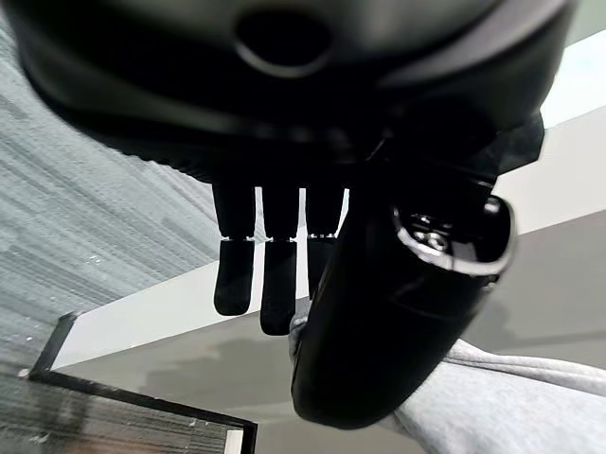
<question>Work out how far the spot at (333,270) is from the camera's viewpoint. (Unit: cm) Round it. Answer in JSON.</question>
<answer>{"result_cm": 7}</answer>
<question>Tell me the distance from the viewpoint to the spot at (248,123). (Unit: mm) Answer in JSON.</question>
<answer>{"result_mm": 55}</answer>
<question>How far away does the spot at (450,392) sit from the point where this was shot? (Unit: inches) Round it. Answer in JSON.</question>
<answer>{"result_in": 4}</answer>
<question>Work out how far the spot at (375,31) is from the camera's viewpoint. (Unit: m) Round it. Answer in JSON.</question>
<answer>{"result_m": 0.04}</answer>
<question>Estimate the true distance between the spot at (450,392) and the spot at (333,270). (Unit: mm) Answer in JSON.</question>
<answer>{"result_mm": 80}</answer>
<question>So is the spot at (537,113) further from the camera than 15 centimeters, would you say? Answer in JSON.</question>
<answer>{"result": false}</answer>
